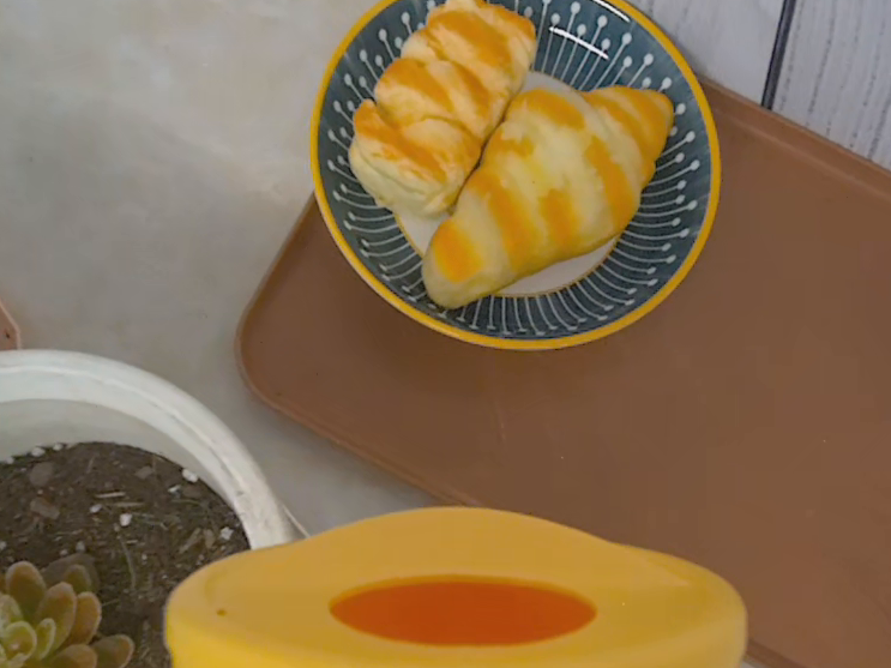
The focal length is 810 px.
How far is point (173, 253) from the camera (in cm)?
43.2
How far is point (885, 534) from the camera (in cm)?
41.8
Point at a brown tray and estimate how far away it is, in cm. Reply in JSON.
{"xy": [783, 432], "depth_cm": 42.8}
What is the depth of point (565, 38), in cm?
43.4
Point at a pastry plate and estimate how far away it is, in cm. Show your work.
Pixel: (584, 298)
Edges: (312, 157), (718, 157)
Size in pixels = 718 − 312 = 406 px
Real size ≈ 20.7 cm
Distance from the camera = focal length × real size ÷ size in pixels = 810 × 20.7 ÷ 406 = 41.3 cm
